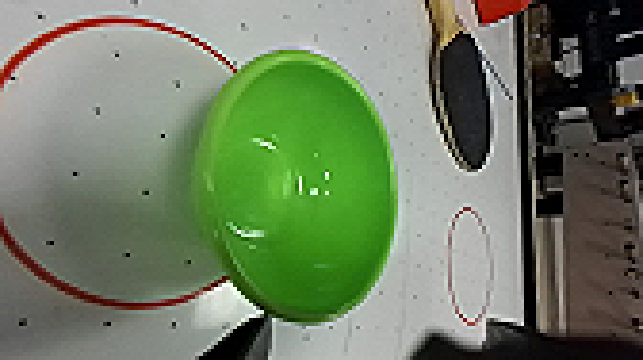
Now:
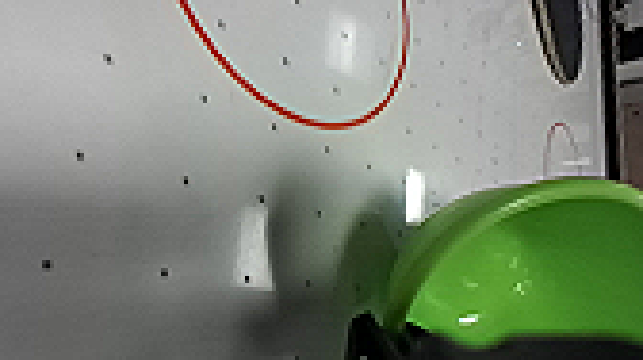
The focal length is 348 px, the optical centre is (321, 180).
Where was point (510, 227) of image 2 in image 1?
out of view
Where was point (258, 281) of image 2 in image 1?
out of view
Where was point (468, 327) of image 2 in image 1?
out of view
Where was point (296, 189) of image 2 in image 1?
out of view
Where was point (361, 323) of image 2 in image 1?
on the gripper
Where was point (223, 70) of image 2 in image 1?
[52, 287]
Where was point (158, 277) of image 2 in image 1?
out of view
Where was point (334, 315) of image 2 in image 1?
out of view
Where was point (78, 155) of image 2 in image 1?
out of view
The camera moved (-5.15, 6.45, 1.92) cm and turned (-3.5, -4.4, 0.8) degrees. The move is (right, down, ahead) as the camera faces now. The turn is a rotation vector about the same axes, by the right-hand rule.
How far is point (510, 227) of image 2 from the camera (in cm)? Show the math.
Same point in image 1: out of view, so can't triangulate
Estimated depth ≈ 15.4 cm
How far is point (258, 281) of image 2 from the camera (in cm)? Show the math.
Same point in image 1: out of view, so can't triangulate
Estimated depth ≈ 11.2 cm
